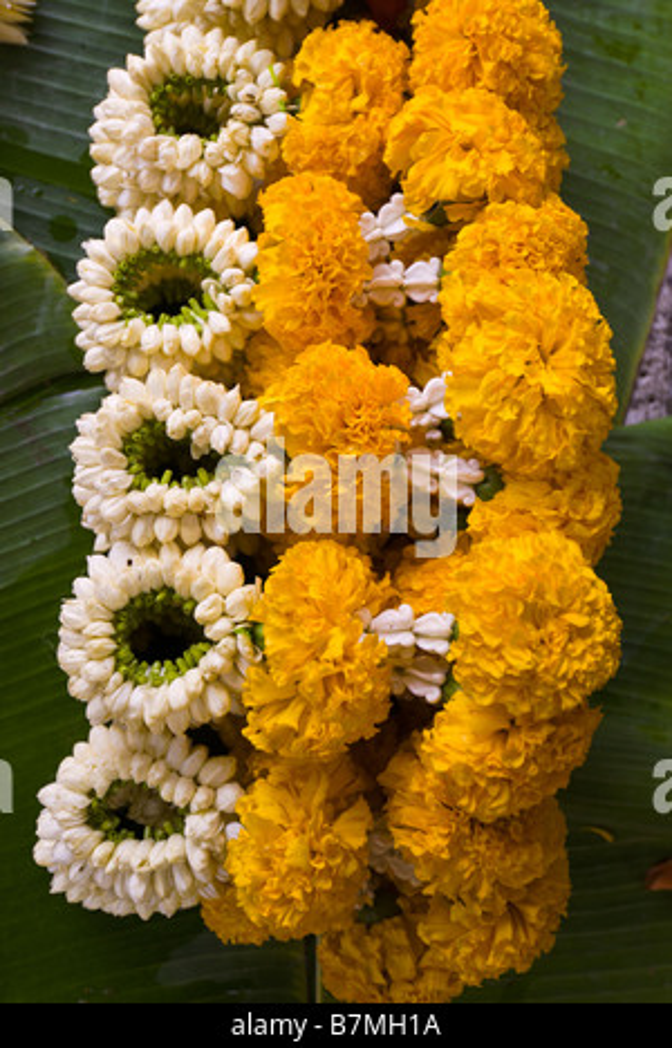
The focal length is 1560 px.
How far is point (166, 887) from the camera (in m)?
0.504
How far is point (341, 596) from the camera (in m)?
0.463
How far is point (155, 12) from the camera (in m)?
0.558
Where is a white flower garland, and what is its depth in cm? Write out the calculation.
Pixel: (137, 822)
Opposite edges: (45, 867), (236, 769)
Apparent span = √((236 - 45)² + (867 - 769)²) = 215 px
Actual span ≈ 7.0 cm
Distance from the camera = focal length · actual span / apparent span = 1560 · 7.0 / 215 = 50.8 cm
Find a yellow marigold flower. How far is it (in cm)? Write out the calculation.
Pixel: (319, 655)
Opposite edges: (305, 755), (330, 540)
Apparent span = √((330 - 305)² + (755 - 540)²) = 216 px
Actual span ≈ 6.4 cm
Distance from the camera = focal length · actual span / apparent span = 1560 · 6.4 / 216 = 46.2 cm
